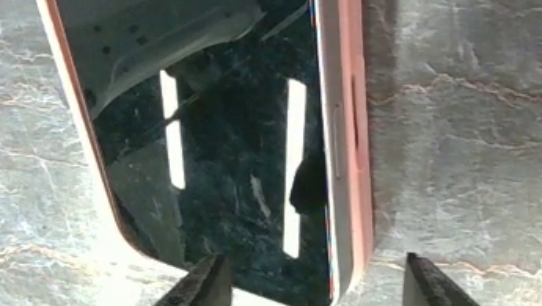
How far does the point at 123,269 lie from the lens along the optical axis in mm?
222

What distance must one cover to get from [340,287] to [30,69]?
104mm

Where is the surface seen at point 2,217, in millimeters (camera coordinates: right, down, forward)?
(-90, 22, 234)

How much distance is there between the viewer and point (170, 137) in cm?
17.3

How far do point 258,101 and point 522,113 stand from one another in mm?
59

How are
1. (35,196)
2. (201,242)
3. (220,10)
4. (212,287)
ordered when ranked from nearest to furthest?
1. (212,287)
2. (220,10)
3. (201,242)
4. (35,196)

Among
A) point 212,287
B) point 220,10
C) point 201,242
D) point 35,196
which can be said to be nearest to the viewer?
point 212,287

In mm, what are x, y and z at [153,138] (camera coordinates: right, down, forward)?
(-30, -3, 176)

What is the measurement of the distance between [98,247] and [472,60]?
136 millimetres

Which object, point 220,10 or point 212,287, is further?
point 220,10

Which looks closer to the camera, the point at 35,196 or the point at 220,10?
the point at 220,10

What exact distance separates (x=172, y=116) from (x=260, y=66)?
0.030 meters

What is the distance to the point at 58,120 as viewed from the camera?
7.87 inches

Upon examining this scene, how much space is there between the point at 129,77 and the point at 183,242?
0.158 feet

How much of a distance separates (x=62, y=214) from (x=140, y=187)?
47 mm

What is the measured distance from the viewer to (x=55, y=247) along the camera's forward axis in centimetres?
23.0

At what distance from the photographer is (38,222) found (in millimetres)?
228

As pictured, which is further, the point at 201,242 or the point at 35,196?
the point at 35,196

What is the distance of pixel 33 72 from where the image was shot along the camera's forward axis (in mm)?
195

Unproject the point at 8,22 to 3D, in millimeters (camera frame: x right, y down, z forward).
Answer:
(-70, -35, 189)

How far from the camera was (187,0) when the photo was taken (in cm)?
15.3

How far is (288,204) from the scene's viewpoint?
6.55 inches

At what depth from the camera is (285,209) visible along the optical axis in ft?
0.549
